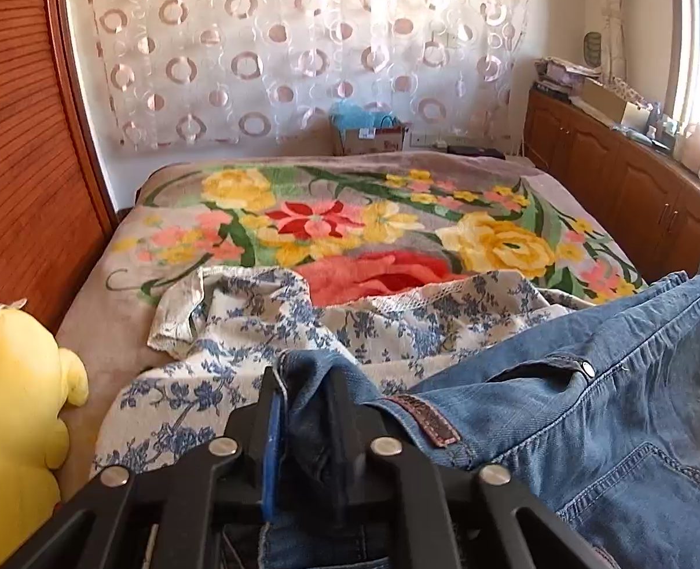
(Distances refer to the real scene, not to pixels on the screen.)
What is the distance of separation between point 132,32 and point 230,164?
41.35 inches

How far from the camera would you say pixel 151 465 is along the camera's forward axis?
0.534 ft

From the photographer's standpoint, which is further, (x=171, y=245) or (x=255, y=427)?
(x=171, y=245)

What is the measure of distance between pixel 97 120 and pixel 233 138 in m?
0.776

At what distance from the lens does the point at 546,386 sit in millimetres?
163

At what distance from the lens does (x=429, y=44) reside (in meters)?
1.467

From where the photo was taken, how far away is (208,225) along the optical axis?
0.791m

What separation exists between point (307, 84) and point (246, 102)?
0.315 metres

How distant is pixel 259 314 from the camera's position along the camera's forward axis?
0.527m

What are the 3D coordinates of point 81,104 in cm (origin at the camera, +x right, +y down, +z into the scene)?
(-68.9, -48.6, 64.9)

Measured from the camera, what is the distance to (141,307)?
0.525 m

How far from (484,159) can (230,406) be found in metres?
1.273

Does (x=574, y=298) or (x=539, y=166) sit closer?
(x=574, y=298)

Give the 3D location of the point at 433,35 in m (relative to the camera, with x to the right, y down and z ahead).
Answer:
(0.464, -1.230, 1.431)

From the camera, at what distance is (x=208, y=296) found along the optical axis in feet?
1.884

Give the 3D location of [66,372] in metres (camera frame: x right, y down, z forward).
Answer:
(-0.360, 0.116, 0.341)

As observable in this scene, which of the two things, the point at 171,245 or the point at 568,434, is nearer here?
the point at 568,434

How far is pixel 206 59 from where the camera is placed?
4.395ft

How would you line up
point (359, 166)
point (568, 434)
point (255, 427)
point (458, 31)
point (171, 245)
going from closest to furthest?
point (255, 427)
point (568, 434)
point (171, 245)
point (359, 166)
point (458, 31)

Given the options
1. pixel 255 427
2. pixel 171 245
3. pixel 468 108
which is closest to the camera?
pixel 255 427

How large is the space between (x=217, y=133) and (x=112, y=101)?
0.613 metres

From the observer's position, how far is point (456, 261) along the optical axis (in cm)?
76.1

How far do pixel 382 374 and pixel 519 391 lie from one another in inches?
3.66
